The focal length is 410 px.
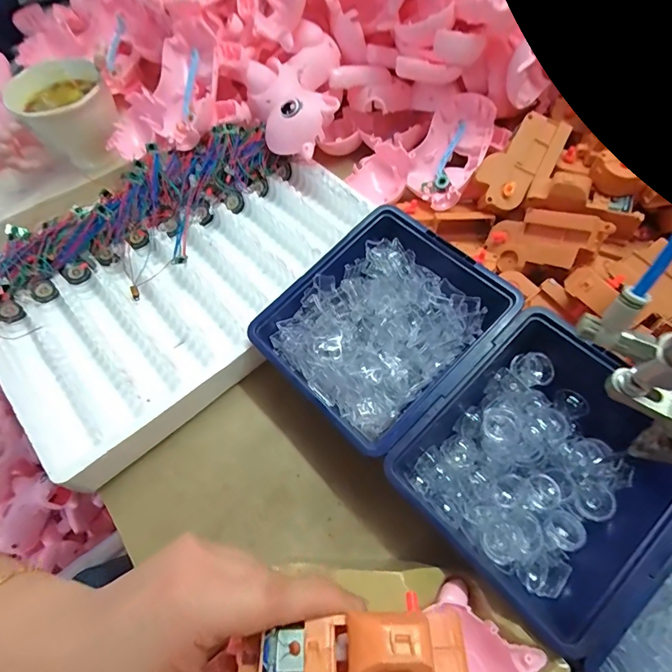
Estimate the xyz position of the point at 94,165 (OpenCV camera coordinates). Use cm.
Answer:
(-29.3, -20.7, 49.5)

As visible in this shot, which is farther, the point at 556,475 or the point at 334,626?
the point at 556,475

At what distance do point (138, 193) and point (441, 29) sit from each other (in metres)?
0.318

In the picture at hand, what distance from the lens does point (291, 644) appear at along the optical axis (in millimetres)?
162

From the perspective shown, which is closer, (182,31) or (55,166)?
(182,31)

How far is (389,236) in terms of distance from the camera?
0.353 metres

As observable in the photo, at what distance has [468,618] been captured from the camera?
0.791 feet

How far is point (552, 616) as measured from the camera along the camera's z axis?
24.3cm

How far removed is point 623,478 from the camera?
0.287 m

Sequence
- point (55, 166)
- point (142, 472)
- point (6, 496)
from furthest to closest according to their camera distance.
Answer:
point (6, 496), point (55, 166), point (142, 472)

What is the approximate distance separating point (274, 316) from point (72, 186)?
1.172ft

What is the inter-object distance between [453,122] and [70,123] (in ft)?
1.345

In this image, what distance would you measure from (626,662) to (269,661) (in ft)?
0.682

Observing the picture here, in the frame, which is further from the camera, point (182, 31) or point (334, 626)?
point (182, 31)

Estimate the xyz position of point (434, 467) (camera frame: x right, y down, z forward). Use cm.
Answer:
(7.0, 9.4, 29.1)

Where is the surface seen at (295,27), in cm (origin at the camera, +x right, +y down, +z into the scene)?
(-4.1, -31.2, 41.3)

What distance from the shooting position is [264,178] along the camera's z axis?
431 mm

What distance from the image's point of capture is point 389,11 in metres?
0.383

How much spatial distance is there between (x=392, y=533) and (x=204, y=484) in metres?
0.146

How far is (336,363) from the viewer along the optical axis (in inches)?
12.61

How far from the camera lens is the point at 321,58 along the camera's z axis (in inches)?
16.86

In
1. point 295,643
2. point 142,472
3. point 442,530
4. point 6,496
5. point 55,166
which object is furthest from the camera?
point 6,496

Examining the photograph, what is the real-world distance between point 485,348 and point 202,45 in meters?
0.409
